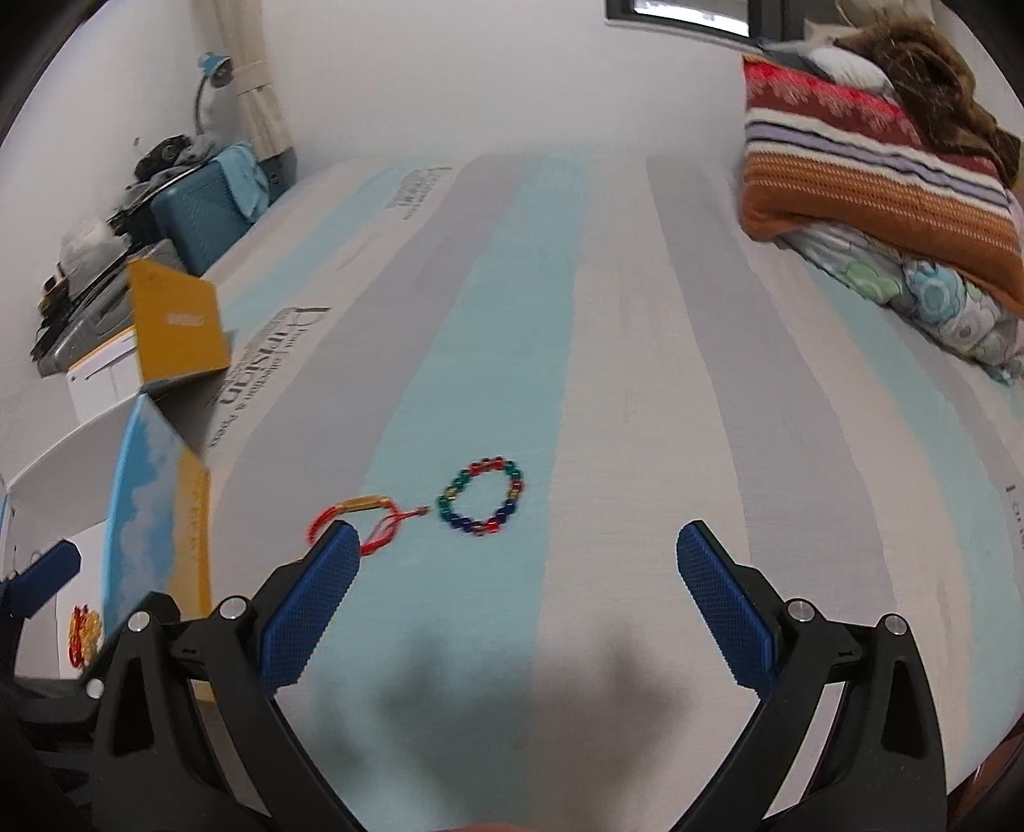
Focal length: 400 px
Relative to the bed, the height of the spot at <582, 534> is 0.0 cm.
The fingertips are 13.5 cm off the bed.
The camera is 25.6 cm above the bed.
